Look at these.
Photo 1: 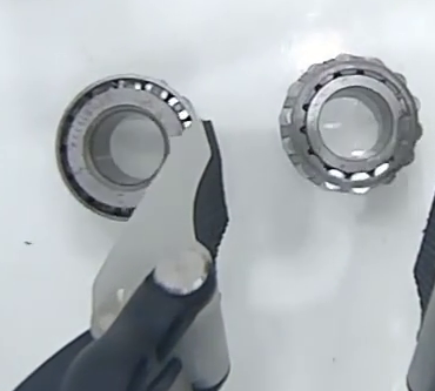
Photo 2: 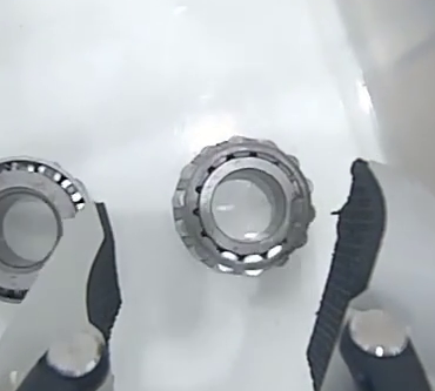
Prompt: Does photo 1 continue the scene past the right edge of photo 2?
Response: No

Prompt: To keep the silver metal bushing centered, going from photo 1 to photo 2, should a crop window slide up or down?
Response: Down

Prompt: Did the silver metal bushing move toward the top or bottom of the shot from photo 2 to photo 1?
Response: Top

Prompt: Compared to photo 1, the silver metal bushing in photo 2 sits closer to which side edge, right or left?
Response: Left

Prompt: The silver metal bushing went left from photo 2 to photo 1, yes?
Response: No

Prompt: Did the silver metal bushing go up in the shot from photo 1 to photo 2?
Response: No

